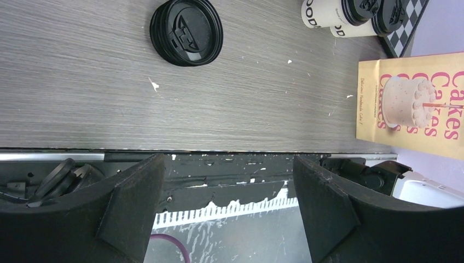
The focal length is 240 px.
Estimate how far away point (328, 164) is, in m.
0.61
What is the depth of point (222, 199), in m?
0.46
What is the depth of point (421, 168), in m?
0.75
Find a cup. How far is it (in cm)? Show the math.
Pixel: (324, 13)
Opposite edges: (301, 13), (375, 13)
Size in the image = 375 - 301 = 74 px
Actual size ≈ 13.4 cm
Depth = focal length * actual size / size in the image = 240 * 13.4 / 74 = 43.5 cm
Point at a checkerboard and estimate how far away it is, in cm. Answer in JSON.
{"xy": [395, 42], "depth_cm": 65.1}
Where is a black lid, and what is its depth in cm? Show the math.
Pixel: (186, 27)
Opposite edges: (150, 33), (222, 33)
Size in the image = 222 - 150 = 72 px
Actual size ≈ 10.2 cm
Depth = focal length * actual size / size in the image = 240 * 10.2 / 72 = 34.0 cm
